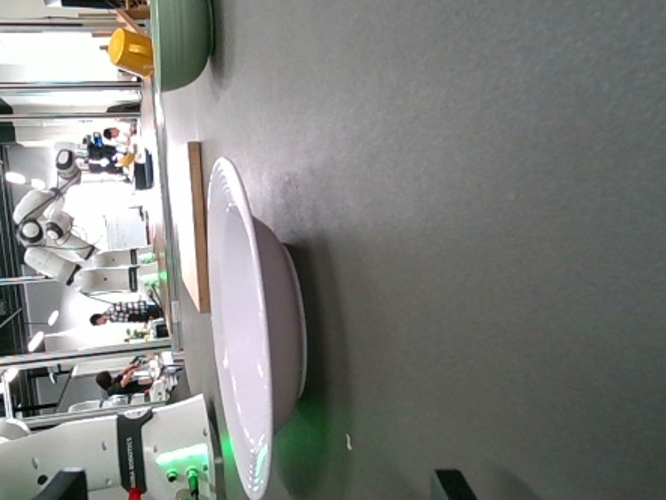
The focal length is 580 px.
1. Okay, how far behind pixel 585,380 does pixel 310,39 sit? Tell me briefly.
by 16.4 centimetres
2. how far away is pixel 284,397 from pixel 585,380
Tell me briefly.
Close to 19.5 centimetres.
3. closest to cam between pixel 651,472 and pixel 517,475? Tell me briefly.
That's pixel 651,472.
